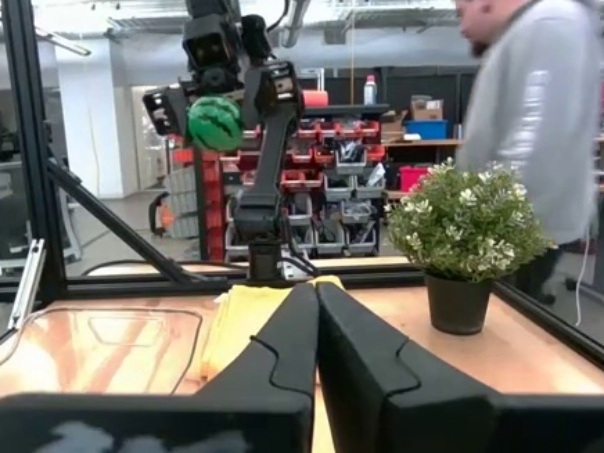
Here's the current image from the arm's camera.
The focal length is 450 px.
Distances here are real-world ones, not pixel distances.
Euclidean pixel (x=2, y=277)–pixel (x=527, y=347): 32 inches
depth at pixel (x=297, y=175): 90 inches
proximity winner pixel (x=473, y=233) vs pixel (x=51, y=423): Pixel (x=51, y=423)
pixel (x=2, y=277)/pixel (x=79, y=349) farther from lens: Pixel (x=2, y=277)
